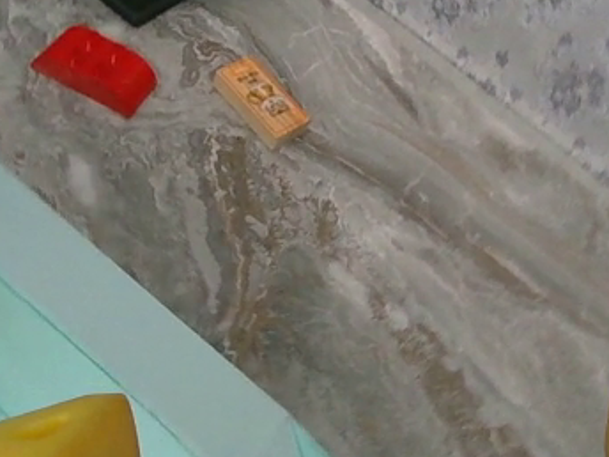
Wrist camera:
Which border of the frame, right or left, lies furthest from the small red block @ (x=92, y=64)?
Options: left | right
right
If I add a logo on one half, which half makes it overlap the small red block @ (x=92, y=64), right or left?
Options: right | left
left
